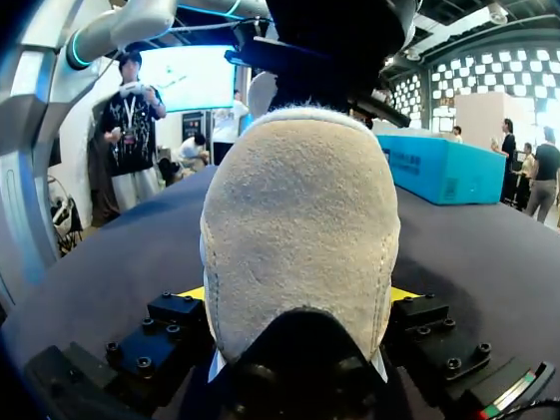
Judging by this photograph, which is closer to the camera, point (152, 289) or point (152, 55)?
point (152, 289)

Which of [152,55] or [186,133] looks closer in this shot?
[152,55]

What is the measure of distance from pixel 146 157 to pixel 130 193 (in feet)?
0.918

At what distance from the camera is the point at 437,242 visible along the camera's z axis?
0.214 meters

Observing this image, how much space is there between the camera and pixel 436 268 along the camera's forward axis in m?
0.166

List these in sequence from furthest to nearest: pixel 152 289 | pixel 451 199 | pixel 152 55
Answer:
pixel 152 55
pixel 451 199
pixel 152 289

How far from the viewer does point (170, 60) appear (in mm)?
1364

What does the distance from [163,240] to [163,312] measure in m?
0.199

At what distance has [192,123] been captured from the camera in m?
4.429

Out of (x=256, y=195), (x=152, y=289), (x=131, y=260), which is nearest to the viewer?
(x=256, y=195)

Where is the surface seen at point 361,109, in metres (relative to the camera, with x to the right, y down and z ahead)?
(0.056, -0.070, 0.126)

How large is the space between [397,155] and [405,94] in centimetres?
752.0

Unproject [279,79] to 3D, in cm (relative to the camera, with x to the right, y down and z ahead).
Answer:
(-0.2, -8.5, 11.8)

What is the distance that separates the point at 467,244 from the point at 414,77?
25.688 ft

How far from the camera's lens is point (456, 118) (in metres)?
3.978

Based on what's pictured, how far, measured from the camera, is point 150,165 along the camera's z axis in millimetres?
1329

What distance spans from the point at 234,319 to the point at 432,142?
18.89 inches

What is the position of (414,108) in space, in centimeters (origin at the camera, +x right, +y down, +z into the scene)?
(441.2, -342.6, 533.9)

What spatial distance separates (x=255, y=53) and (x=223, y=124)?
118.60 inches

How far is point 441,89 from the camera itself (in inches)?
166.80

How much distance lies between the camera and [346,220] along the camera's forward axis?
2.30 inches

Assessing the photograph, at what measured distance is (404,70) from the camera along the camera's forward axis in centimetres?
506.9
